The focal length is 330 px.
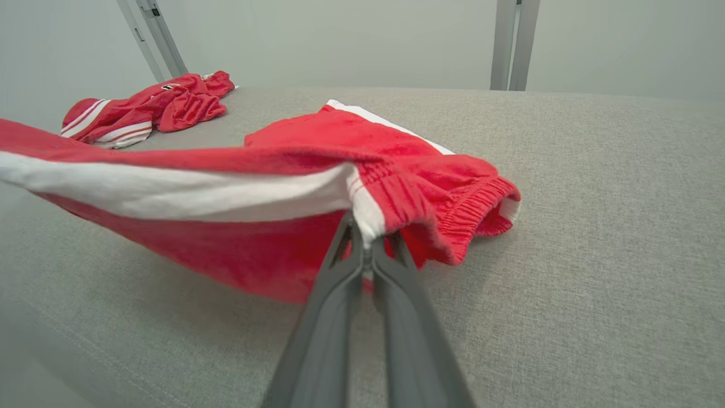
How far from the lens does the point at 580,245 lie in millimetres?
232

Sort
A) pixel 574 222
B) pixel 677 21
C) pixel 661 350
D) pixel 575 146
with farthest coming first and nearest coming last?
pixel 677 21
pixel 575 146
pixel 574 222
pixel 661 350

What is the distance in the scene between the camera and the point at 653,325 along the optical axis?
0.615 feet

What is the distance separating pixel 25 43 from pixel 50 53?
1.97 inches

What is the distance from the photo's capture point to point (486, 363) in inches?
7.55

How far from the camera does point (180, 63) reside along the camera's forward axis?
104.8 cm

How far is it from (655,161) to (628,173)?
1.38 inches

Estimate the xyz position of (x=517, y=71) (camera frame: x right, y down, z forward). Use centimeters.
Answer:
(33.1, -28.4, 69.4)

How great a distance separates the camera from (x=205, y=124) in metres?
0.491

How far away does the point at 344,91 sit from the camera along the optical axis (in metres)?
0.522

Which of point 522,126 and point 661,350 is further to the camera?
point 522,126

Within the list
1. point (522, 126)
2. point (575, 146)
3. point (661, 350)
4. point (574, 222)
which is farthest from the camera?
point (522, 126)

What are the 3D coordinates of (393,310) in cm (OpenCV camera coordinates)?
(0.7, 2.2, 7.0)

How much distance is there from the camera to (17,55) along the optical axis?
64.2 cm

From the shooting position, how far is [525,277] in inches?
8.70

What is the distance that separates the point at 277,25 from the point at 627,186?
2.810ft

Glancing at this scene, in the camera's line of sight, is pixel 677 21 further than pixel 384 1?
No

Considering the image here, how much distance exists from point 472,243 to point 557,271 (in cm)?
5.7

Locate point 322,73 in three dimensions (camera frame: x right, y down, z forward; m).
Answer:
(-0.109, -0.356, 0.880)

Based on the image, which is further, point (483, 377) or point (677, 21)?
point (677, 21)

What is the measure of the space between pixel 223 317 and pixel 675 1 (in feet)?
2.658

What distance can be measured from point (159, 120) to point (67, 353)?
358 millimetres

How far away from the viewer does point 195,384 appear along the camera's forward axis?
0.225 meters
